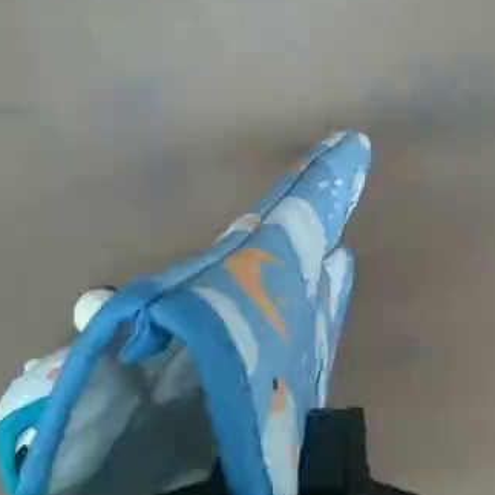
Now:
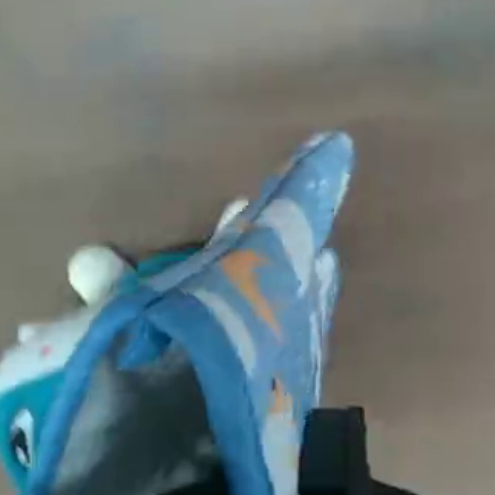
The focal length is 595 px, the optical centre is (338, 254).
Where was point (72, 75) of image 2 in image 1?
[86, 130]
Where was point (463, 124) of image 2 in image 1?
[448, 178]
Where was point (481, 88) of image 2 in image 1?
[465, 144]
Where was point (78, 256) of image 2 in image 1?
[82, 299]
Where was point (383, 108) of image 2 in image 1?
[374, 162]
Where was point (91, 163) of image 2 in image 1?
[99, 211]
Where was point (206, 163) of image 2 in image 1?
[208, 212]
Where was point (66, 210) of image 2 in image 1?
[74, 256]
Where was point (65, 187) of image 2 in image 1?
[74, 234]
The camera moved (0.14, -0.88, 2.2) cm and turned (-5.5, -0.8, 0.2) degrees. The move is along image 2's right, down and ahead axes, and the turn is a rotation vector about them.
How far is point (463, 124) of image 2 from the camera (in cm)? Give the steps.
Same point in image 1: (448, 178)
Lens distortion: small
Corrected for the turn = (448, 178) rotated by (5.5, 0.8, -0.2) degrees = (458, 118)
Disparity in y = 118 − 124 = -6 px, too small to triangulate
Depth ≈ 38.8 cm
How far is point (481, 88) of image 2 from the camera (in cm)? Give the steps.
Same point in image 1: (465, 144)
Lens distortion: small
Corrected for the turn = (465, 144) rotated by (5.5, 0.8, -0.2) degrees = (476, 83)
Disparity in x = 476 − 481 = -5 px, too small to triangulate
Depth ≈ 38.0 cm
